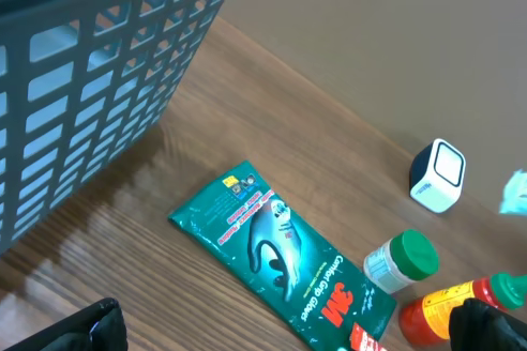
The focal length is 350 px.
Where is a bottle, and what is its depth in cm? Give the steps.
Pixel: (403, 262)
Edges: (369, 277), (432, 246)
Size in pixels = √((432 − 369)² + (277 − 246)²) = 70 px
Real size ≈ 9.5 cm
Depth = focal length × real size / size in pixels = 350 × 9.5 / 70 = 47.5 cm
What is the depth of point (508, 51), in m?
0.618
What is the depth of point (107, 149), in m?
0.339
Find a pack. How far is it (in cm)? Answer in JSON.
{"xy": [236, 217], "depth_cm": 41.2}
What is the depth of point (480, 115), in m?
0.705
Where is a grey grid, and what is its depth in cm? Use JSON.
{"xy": [144, 25], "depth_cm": 22.8}
